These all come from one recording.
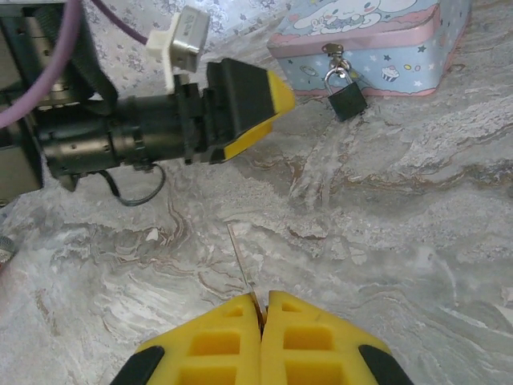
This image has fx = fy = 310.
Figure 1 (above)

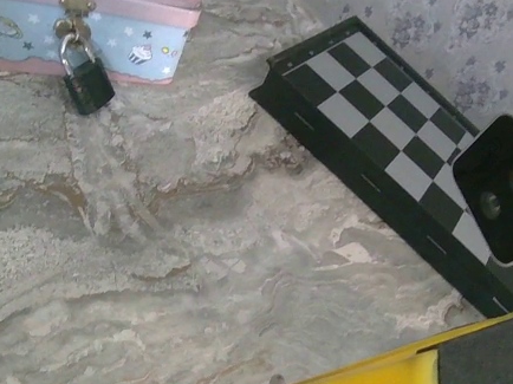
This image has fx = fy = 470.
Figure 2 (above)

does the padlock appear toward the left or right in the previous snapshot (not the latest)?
right
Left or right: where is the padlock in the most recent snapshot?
left
